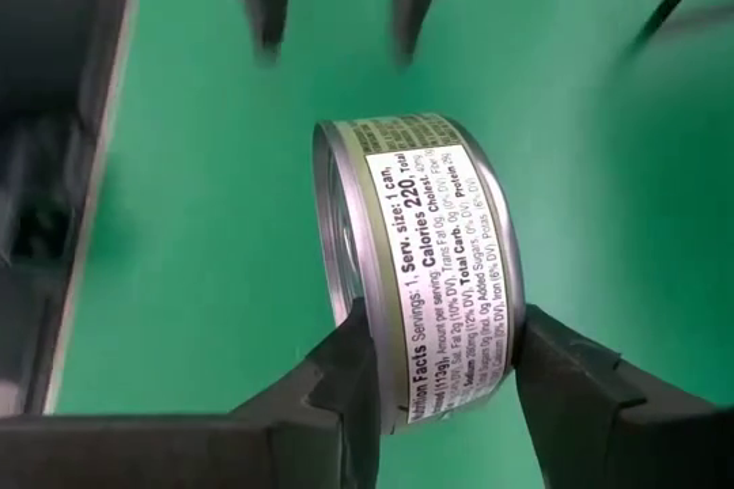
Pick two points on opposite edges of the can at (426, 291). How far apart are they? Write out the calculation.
Actual size ~ 7.0 cm
Endpoints: (399, 118), (446, 414)
Size in the image = sqrt((446 - 399)**2 + (414 - 118)**2) = 300 px
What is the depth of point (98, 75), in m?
0.33
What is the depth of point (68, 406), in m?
0.30
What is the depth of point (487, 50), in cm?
31.3
